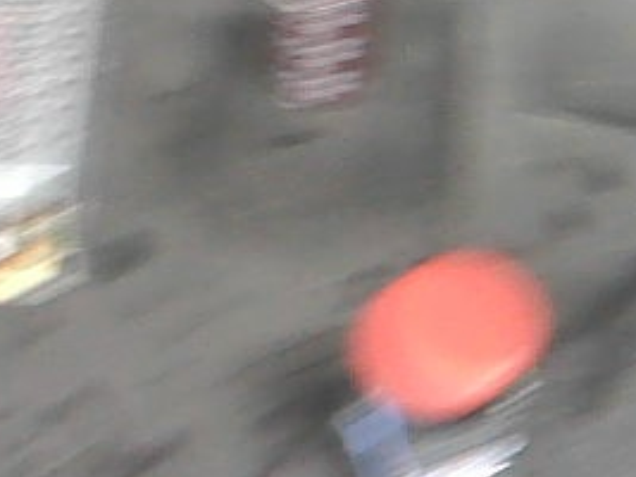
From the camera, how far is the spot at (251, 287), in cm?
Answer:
Approximately 38.1 cm.
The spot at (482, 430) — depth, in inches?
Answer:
It's roughly 12.6 in from the lens.
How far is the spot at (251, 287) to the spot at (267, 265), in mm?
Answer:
~10 mm
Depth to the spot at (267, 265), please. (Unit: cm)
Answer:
I'd estimate 38.6 cm.
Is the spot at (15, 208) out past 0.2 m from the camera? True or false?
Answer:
true
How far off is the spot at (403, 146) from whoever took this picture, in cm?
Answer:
It's roughly 41.3 cm from the lens.
